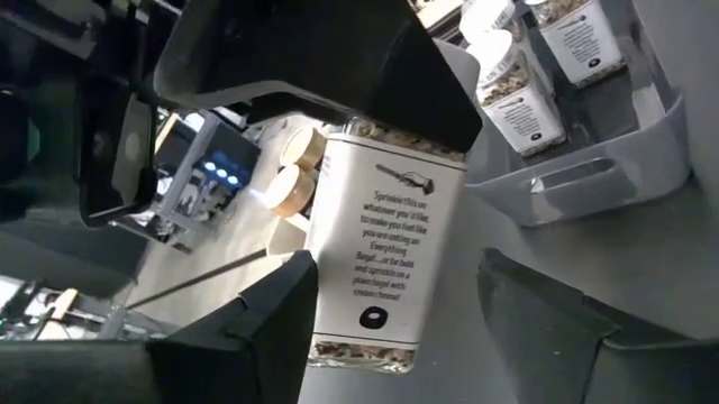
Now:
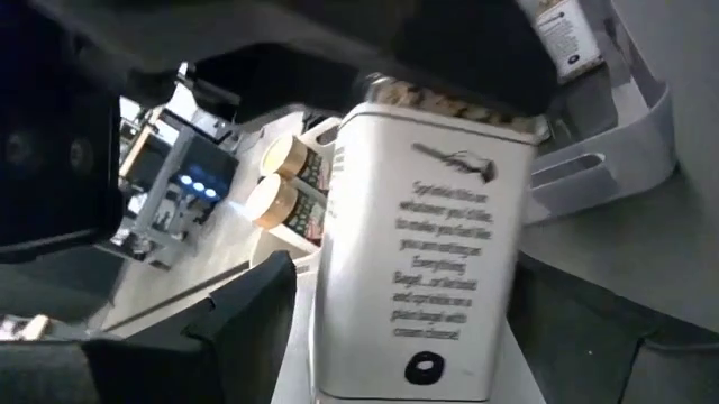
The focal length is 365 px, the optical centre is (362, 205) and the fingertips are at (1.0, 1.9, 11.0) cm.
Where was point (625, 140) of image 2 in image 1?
[642, 144]
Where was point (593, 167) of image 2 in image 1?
[609, 170]
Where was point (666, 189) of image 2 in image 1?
[680, 195]
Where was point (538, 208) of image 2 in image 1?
[550, 209]
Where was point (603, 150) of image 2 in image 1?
[620, 153]
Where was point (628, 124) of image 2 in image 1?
[644, 128]
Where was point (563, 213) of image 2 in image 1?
[576, 215]
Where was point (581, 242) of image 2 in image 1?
[593, 244]
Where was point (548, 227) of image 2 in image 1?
[560, 228]
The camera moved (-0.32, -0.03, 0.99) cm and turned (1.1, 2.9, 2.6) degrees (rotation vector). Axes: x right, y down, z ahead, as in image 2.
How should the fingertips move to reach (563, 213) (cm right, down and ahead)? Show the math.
In image 1: (576, 215)
Lens distortion: small
Without the rotation = (576, 215) rotated by (-1.1, -2.9, -2.6) degrees = (552, 213)
Shift in x = 552 - 563 = -11 px
Pixels from centre = 552 - 362 = 190 px
Depth = (focal length * move right - pixels from centre * move ahead) / shift = (365 * (-0.32) - 190 * 0.99) / (-11) = (-116.8 - 188.1) / (-11) = -304.9 / (-11) = 27.7 cm
Right of the camera ≈ 15.4 cm
Down from the camera ≈ 0.7 cm
From the fingertips = (right, down, depth) - fingertips = (15.4, 0.7, 27.7) - (1.0, 1.9, 11.0) = (14.4, -1.2, 16.7) cm
Between the fingers? no
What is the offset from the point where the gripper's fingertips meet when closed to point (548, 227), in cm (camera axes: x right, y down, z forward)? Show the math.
In image 1: (560, 228)
Lens distortion: small
Without the rotation = (560, 228) rotated by (-1.1, -2.9, -2.6) degrees = (538, 226)
Shift in x = 538 - 548 = -10 px
Pixels from centre = 538 - 362 = 176 px
Depth = (focal length * move right - pixels from centre * move ahead) / shift = (365 * (-0.32) - 176 * 0.99) / (-10) = (-116.8 - 174.24) / (-10) = -291.04 / (-10) = 29.1 cm
Right of the camera = (x - centre x) * depth / focal length = (548 - 362) * 29.1 / 365 = 14.8 cm
Down from the camera = (y - centre y) * depth / focal length = (227 - 205) * 29.1 / 365 = 1.8 cm
From the fingertips = (right, down, depth) - fingertips = (14.8, 1.8, 29.1) - (1.0, 1.9, 11.0) = (13.8, -0.1, 18.1) cm
Between the fingers? no
